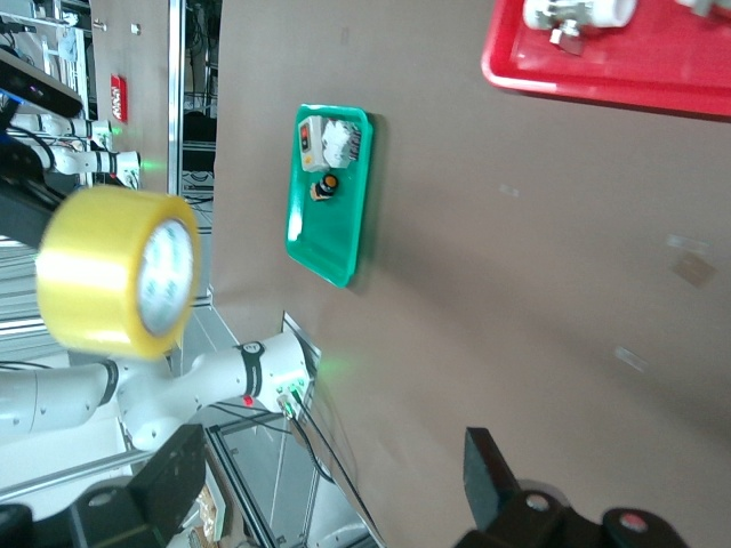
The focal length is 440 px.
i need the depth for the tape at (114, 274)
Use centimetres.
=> The camera is 22.3 cm from the tape at (114, 274).
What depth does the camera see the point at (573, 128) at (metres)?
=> That's 0.495 m.
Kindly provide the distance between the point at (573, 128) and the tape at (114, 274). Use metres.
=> Around 0.481 m.
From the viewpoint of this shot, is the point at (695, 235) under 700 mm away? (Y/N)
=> Y
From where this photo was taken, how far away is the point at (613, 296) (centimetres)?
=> I'd say 47.8 cm.
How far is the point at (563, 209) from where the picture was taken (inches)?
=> 20.3 in or so.
